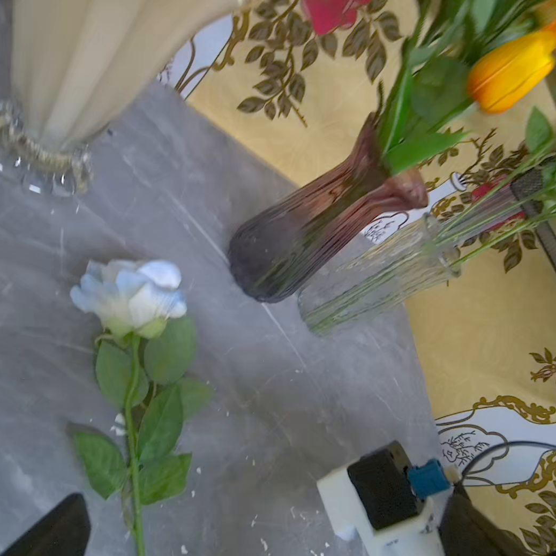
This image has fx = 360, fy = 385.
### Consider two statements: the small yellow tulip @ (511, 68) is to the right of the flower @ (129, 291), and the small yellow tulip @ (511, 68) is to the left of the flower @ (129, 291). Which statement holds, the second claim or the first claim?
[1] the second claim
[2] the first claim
2

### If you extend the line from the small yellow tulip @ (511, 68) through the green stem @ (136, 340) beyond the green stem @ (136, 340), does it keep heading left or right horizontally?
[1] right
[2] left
2

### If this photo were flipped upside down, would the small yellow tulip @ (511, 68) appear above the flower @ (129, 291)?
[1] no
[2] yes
1

